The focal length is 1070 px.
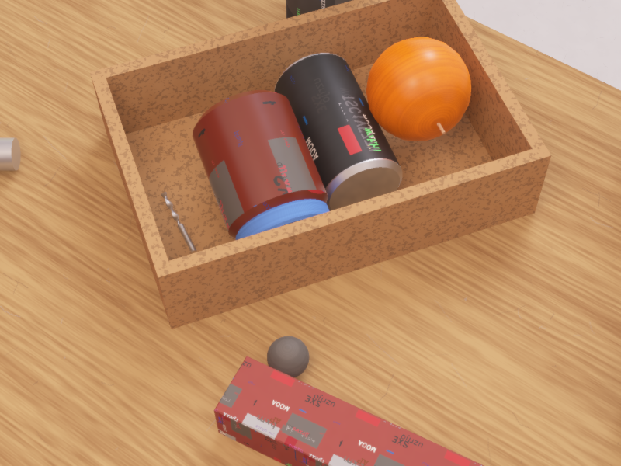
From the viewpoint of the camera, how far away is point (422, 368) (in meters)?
0.777

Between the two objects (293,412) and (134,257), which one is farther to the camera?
(134,257)

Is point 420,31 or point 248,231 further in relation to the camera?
point 420,31

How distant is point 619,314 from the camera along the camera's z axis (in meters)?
0.799

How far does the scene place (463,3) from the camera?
6.605ft

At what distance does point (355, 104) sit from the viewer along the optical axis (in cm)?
82.9

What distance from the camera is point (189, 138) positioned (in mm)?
892

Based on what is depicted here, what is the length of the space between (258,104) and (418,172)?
15.9cm

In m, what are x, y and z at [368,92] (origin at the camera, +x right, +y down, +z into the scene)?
(0.045, -0.109, 0.825)

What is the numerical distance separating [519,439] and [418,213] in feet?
0.579

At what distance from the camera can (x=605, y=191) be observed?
861 millimetres

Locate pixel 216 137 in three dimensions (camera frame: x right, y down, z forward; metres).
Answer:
(-0.069, -0.069, 0.781)

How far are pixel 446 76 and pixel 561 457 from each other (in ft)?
0.940

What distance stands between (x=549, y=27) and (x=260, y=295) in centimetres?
133.8

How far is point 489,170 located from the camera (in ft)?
2.561

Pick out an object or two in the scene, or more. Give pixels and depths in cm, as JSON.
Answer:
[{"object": "ball", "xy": [288, 356], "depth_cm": 75.1}]

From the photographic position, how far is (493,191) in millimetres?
800

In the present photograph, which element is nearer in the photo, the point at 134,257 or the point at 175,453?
the point at 175,453
